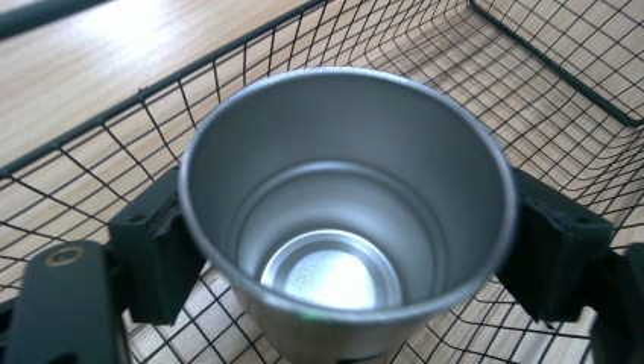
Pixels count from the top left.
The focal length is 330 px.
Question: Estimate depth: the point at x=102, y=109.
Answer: ~18.6 centimetres

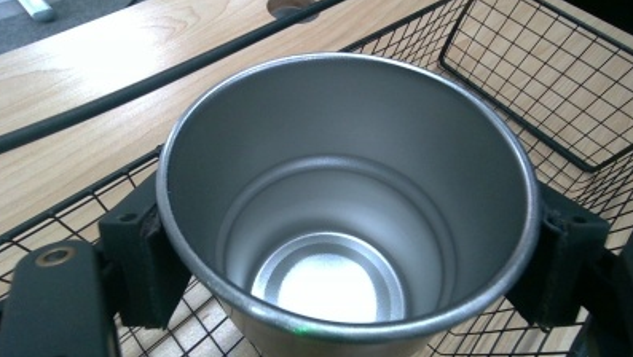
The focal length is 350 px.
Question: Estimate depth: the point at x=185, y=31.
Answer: ~28.4 centimetres

